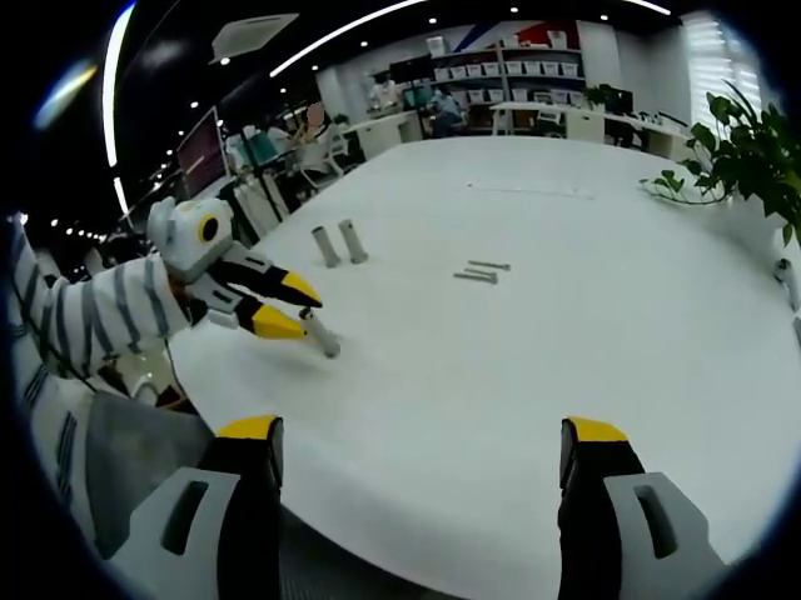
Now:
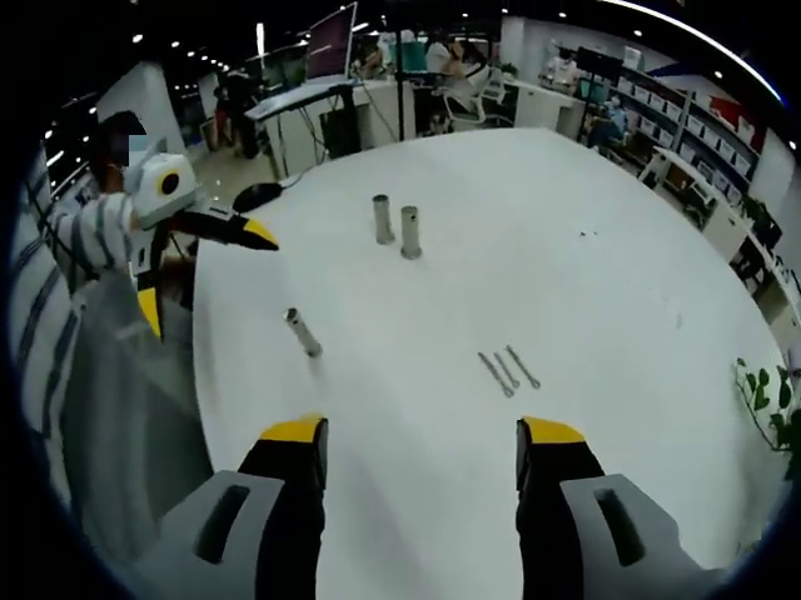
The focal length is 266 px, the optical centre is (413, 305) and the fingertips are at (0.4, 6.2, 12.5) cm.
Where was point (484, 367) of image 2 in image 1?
[463, 279]
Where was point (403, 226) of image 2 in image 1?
[345, 239]
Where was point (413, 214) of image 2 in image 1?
[349, 223]
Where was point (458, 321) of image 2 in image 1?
[425, 271]
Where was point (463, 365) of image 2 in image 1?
[449, 293]
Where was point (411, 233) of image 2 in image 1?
[353, 241]
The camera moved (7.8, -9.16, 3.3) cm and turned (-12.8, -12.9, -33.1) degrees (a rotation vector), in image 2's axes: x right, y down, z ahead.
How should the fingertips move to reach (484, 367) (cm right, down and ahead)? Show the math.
In image 1: (463, 279)
Lens distortion: small
With the camera's turn undone = (463, 279) rotated by (12.8, 12.9, 33.1) degrees = (554, 270)
Shift in y = 270 − 367 = -97 px
Pixels from centre = 270 − 305 = -35 px
Depth = (focal length × move down − pixels from centre × move ahead) ÷ shift = (266 × (-9.16) − (-35) × 3.3) ÷ (-97) = (-2436.56 − (-115.5)) ÷ (-97) = -2321.06 ÷ (-97) = 23.9 cm
Right of the camera ≈ 6.7 cm
Down from the camera ≈ 5.8 cm
Offset = (right, down, depth) − fingertips = (6.7, 5.8, 23.9) − (0.4, 6.2, 12.5) = (6.3, -0.4, 11.4) cm
Between the fingers? no
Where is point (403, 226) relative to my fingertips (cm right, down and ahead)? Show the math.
In image 1: (345, 239)
Lens distortion: small
With the camera's turn undone = (345, 239) rotated by (12.8, 12.9, 33.1) degrees = (468, 163)
Shift in x = 468 − 403 = 65 px
Pixels from centre = 468 − 413 = 55 px
Depth = (focal length × move right − pixels from centre × move ahead) ÷ shift = (266 × 7.8 − 55 × 3.3) ÷ 65 = (2074.8 − 181.5) ÷ 65 = 1893.3 ÷ 65 = 29.1 cm
Right of the camera ≈ -1.1 cm
Down from the camera ≈ -8.8 cm
Offset = (right, down, depth) − fingertips = (-1.1, -8.8, 29.1) − (0.4, 6.2, 12.5) = (-1.5, -15.0, 16.6) cm
Between the fingers? no
